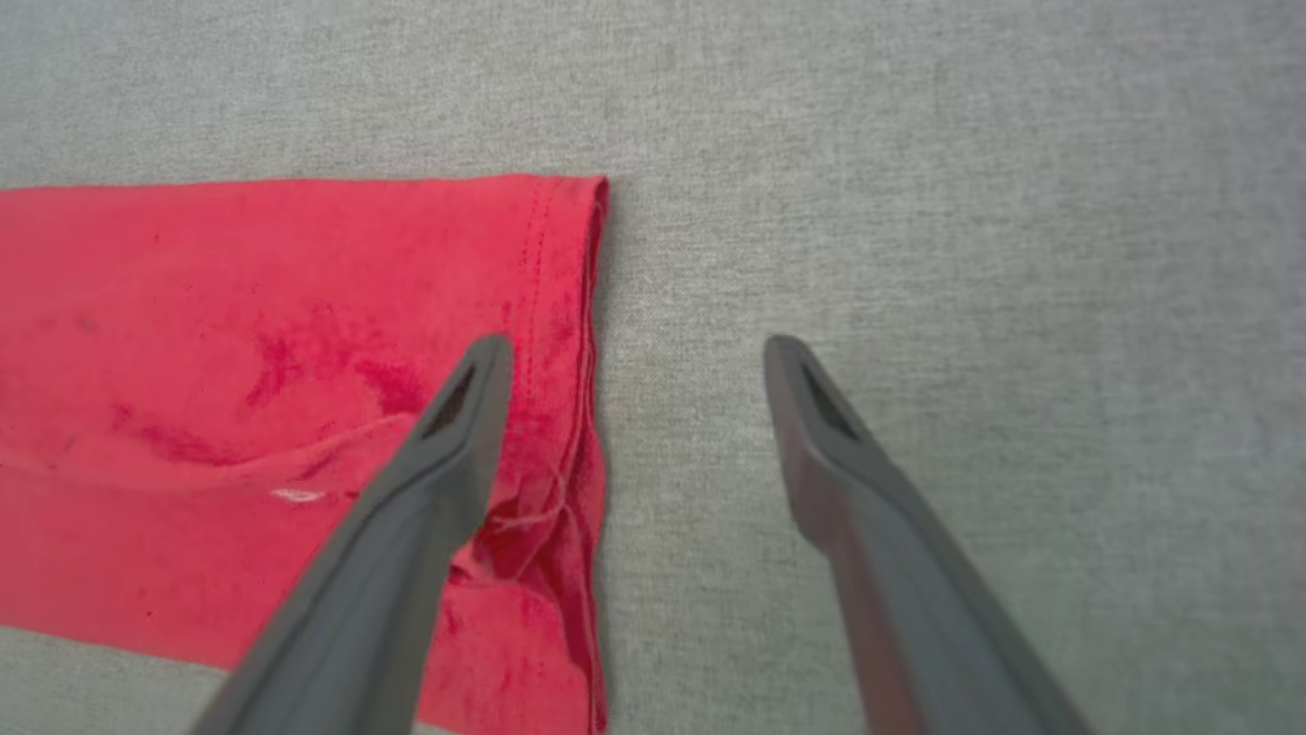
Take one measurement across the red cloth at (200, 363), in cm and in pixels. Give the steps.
True size ≈ 14.7 cm
Endpoints: (200, 663), (201, 186)
Size in pixels = sqrt((201 - 200)^2 + (663 - 186)^2) = 477 px
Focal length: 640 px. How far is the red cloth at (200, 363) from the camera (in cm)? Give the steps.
Depth = focal length * true size / size in pixels = 640 * 14.7 / 477 = 19.7 cm
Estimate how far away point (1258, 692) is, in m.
0.121
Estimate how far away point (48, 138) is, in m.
0.241
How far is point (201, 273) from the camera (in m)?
0.195
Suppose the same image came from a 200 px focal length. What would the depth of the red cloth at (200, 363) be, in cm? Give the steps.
Depth = focal length * true size / size in pixels = 200 * 14.7 / 477 = 6.2 cm
